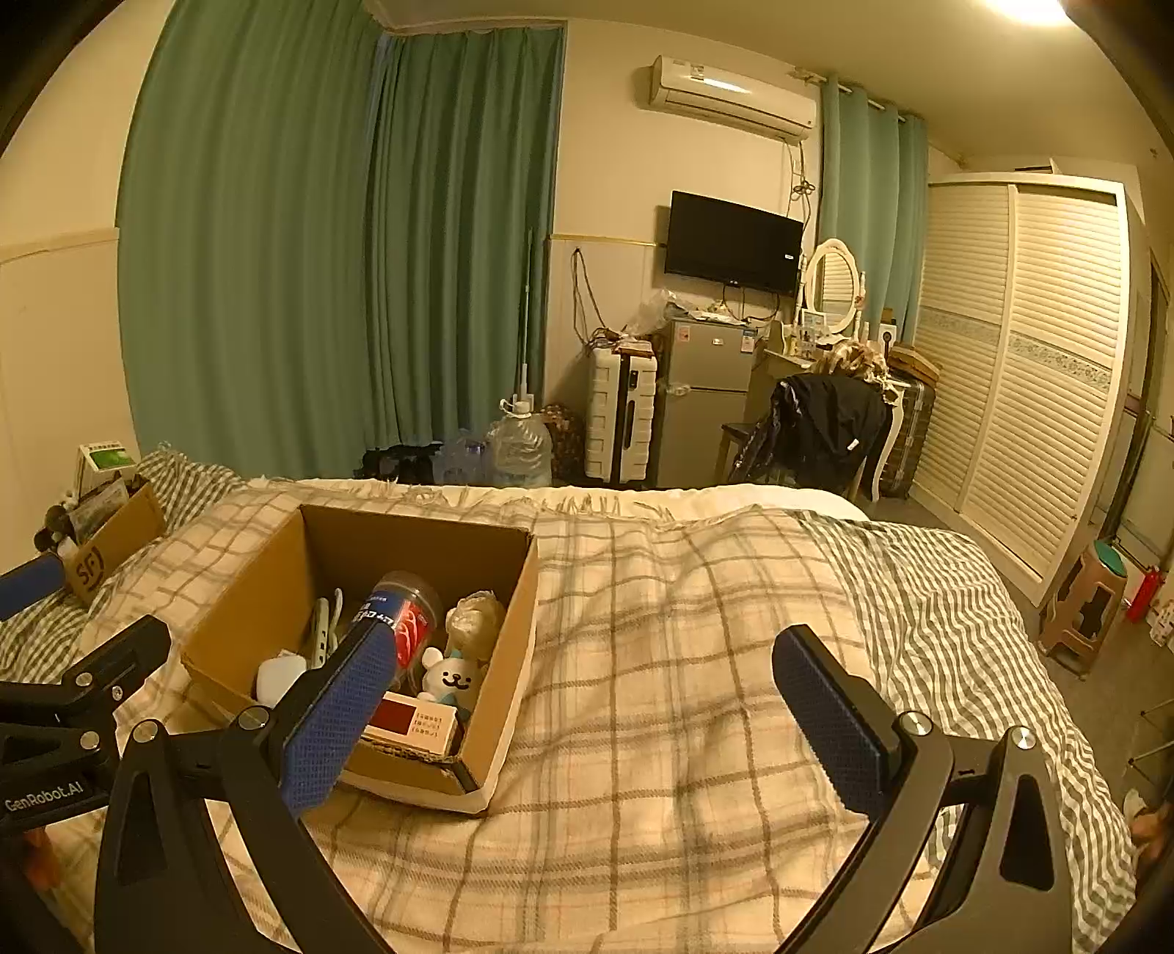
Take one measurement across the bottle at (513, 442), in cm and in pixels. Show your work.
Real span ~ 23.6 cm
Edge pixels: (490, 446), (550, 438)
Apparent span = sqrt((550 - 490)**2 + (446 - 438)**2) = 61 px
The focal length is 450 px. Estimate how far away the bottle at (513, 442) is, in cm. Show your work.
Depth = focal length * real span / apparent span = 450 * 23.6 / 61 = 174.1 cm
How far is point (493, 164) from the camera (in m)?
1.789
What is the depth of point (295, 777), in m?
0.056
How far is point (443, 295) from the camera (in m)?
2.034
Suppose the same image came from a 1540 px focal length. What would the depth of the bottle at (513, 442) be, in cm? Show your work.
Depth = focal length * real span / apparent span = 1540 * 23.6 / 61 = 595.8 cm
